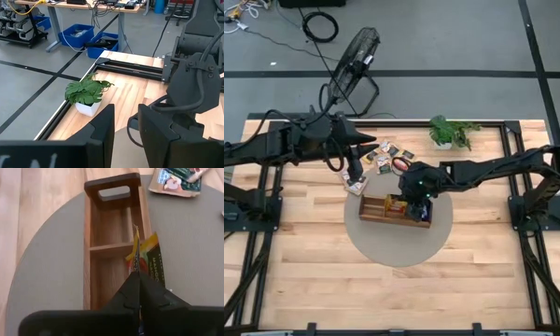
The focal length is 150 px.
Pixel (180, 315) or the dark packet at (155, 266), which one's closer?
(1) the dark packet at (155, 266) (2) pixel (180, 315)
(2)

is pixel (168, 323) more distant from the lens than pixel (144, 209)
(1) Yes (2) No
(2)

Is the separation between pixel (223, 258) and the camera under 10 cm?
(1) No (2) Yes
(1)

Is it the case that pixel (10, 193) lies farther from the camera than pixel (109, 199)?
(1) Yes (2) No
(1)

distance camera pixel (59, 212)
(1) 26.6 cm (2) 39.0 cm
(1)

What's the spatial distance between pixel (109, 199) and pixel (168, 323)?
(1) 10.0 cm (2) 18.5 cm
(2)

